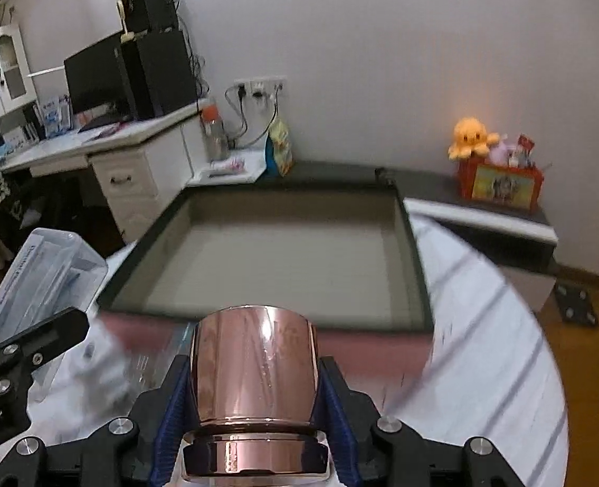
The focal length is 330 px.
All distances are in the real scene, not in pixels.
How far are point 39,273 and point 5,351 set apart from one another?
5.2cm

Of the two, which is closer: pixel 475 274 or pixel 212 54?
pixel 475 274

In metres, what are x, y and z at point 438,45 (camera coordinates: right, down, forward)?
(0.561, -0.773, 1.011)

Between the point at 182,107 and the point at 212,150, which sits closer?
the point at 182,107

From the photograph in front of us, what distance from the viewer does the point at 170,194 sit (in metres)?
1.213

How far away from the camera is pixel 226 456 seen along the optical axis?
0.239ft

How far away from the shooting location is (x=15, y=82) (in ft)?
4.639

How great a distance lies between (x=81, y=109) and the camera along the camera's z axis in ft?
4.619

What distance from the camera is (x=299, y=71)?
1.242 metres

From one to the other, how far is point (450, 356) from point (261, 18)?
139.2 cm

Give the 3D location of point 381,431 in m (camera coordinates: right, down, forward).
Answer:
(0.022, 0.045, 0.069)

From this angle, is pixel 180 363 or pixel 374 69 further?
pixel 374 69

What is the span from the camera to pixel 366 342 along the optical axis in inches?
8.71

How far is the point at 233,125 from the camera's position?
57.18 inches

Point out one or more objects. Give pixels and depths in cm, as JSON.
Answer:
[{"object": "striped white sheet", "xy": [496, 344], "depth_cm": 24.8}, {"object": "flosser box", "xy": [47, 281], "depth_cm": 12.3}, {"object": "orange plush octopus", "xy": [472, 133], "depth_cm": 102.0}, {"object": "shiny rose-gold cup", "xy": [256, 386], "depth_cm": 8.5}]

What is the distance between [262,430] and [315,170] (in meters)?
1.335

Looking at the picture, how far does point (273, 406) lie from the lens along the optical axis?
0.082m

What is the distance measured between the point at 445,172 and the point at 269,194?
3.710ft
